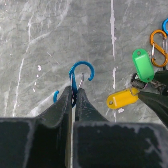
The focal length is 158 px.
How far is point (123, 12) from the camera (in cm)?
21.1
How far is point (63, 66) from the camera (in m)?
0.211
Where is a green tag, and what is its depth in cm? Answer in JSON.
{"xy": [143, 65], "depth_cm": 21.6}
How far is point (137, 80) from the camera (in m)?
0.224
